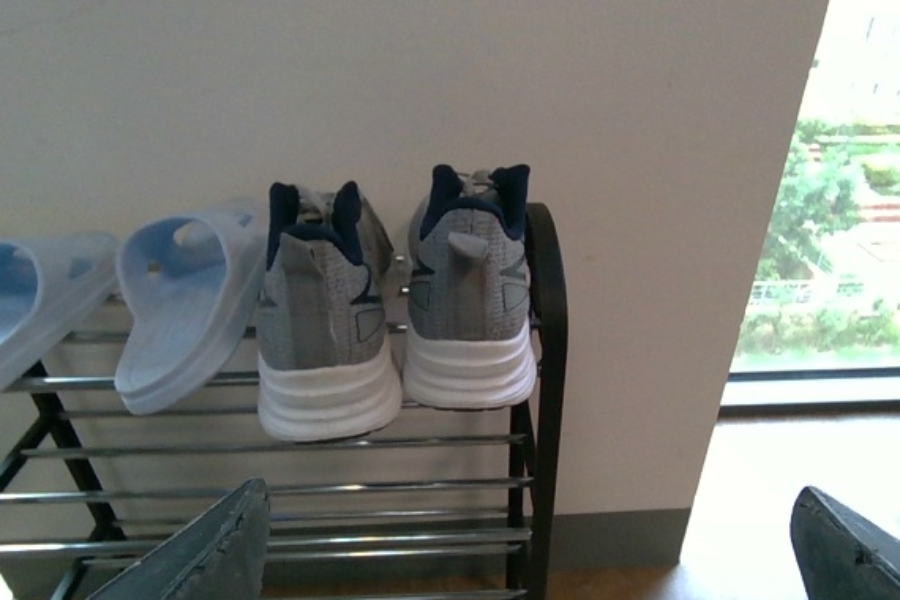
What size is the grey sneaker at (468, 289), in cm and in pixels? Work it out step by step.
True size ≈ 13.5 cm
Endpoints: (468, 177), (468, 408)
Apparent size = 408 - 177 = 231 px
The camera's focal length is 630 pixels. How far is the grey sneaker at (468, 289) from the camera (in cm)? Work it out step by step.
Distance = focal length × true size / apparent size = 630 × 13.5 / 231 = 36.8 cm
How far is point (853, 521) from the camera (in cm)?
8.6
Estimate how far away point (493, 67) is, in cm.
48.0
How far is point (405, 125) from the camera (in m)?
0.50
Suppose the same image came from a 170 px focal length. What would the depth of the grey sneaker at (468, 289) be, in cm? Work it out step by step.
Distance = focal length × true size / apparent size = 170 × 13.5 / 231 = 9.9 cm
